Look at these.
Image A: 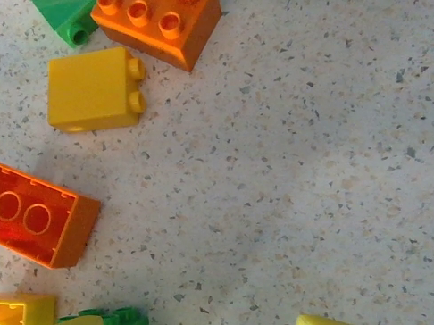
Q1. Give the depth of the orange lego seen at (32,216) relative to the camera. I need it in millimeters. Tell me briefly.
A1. It's about 148 millimeters away.

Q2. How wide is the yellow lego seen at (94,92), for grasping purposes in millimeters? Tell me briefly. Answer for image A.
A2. It's about 42 millimeters across.

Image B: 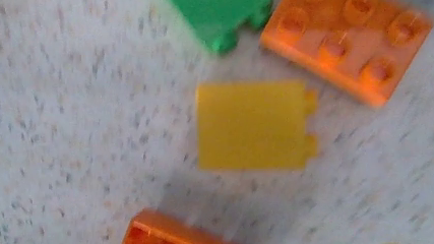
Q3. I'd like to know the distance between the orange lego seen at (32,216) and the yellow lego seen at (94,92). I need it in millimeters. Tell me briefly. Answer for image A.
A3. Close to 60 millimeters.

